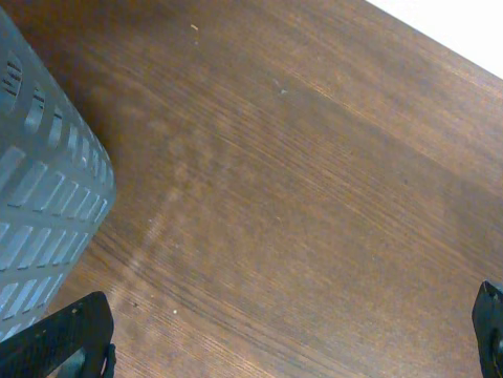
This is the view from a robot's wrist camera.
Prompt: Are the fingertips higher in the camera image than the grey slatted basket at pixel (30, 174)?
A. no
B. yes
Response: A.

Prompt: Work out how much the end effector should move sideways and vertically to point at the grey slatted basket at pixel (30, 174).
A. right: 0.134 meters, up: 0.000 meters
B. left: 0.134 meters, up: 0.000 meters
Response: B.

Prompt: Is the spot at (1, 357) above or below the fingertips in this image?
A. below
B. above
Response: A.

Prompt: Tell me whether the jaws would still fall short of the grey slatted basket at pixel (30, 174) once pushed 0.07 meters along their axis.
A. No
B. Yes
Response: B.

